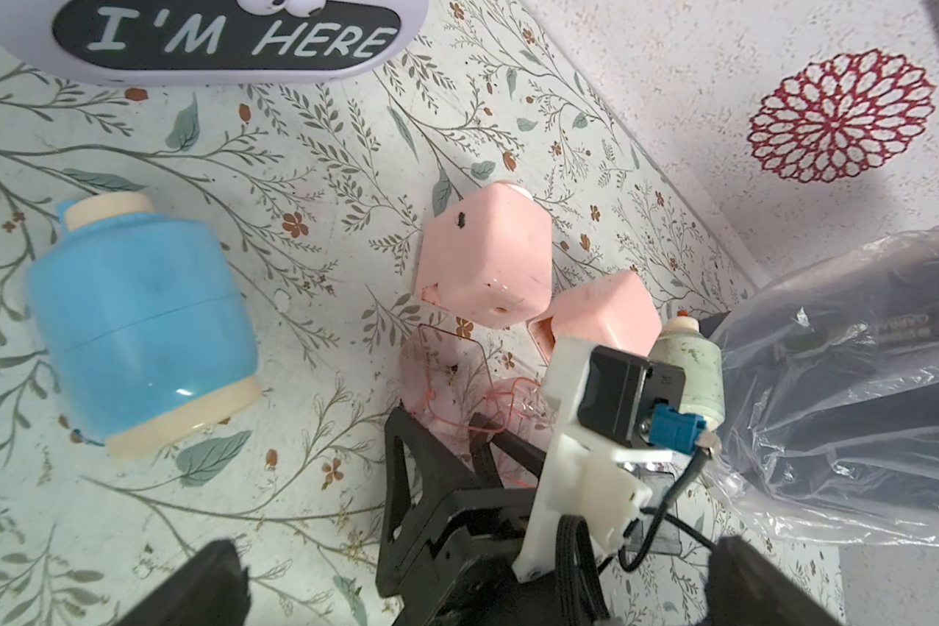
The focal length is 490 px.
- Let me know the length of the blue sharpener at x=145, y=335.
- 78 mm.
